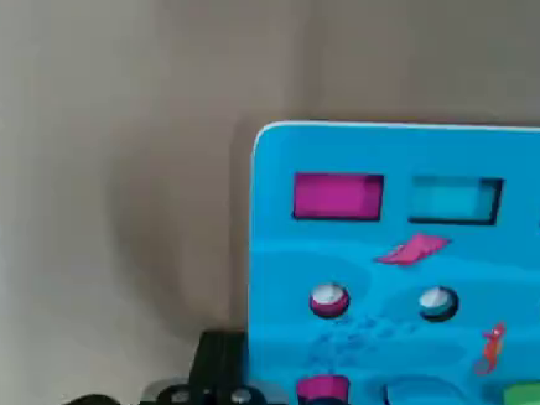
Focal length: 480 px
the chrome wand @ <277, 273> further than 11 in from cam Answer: not in frame
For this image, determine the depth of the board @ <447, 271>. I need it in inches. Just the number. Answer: 5.5
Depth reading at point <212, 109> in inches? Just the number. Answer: 5.3
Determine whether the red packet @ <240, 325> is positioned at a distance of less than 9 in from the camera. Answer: not found
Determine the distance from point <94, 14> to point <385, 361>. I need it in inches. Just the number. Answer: 5.1
